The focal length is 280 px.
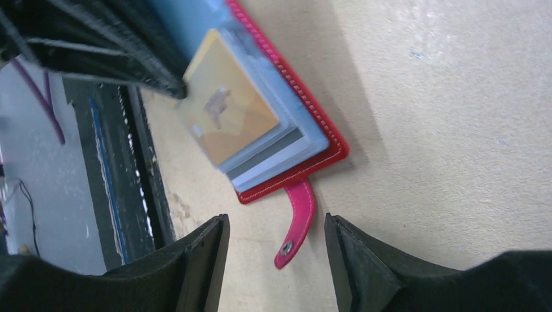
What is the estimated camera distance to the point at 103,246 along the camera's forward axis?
0.34m

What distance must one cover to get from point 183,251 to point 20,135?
2.025 feet

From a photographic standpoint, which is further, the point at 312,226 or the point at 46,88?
the point at 46,88

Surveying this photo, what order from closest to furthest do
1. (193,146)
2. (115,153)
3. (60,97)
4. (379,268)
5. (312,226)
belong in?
(379,268), (312,226), (193,146), (115,153), (60,97)

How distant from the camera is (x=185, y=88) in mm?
166

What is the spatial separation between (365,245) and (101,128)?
33.9 centimetres

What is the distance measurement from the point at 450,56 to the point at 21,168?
0.69 metres

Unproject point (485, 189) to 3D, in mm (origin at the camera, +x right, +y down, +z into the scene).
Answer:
(92, 14, 126)

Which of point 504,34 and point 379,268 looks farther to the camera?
point 504,34

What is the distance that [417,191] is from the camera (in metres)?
0.14

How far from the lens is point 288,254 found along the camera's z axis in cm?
16.7

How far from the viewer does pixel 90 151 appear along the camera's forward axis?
0.35m

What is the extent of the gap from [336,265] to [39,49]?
19.0cm

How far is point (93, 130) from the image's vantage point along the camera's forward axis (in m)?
0.34

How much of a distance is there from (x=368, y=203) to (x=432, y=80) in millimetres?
70

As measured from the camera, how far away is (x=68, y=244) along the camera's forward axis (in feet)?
1.33

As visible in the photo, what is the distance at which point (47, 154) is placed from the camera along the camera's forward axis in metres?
0.43

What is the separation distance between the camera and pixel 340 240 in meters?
0.12

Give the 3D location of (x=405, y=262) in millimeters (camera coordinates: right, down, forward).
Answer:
(36, 30, 81)

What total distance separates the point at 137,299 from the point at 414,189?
12.9cm

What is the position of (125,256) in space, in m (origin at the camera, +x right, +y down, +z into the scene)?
(-0.174, 0.109, 0.314)

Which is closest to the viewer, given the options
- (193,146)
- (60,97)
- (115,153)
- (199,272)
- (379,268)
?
(379,268)

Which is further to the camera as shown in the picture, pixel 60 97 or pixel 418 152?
pixel 60 97
